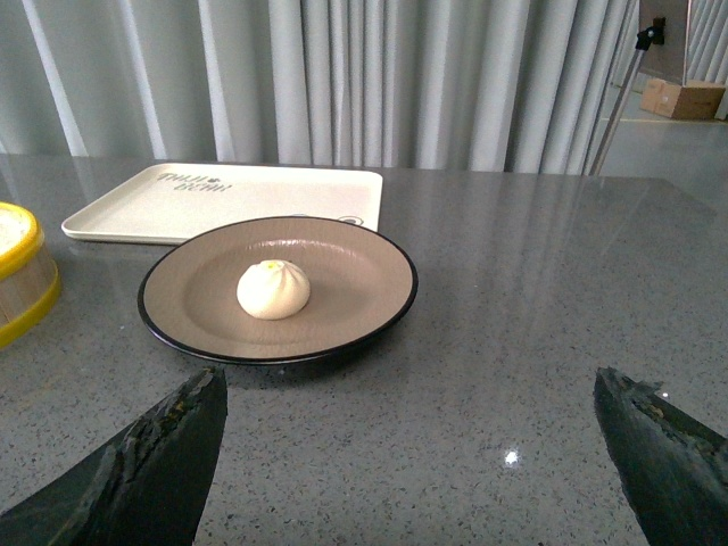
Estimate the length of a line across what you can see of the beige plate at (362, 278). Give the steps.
Real span ≈ 20.9 cm
Edge pixels: (140, 290), (415, 290)
Span in the image = 415 − 140 = 275 px
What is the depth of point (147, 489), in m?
0.072
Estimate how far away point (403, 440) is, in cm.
28.5
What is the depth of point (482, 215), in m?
0.613
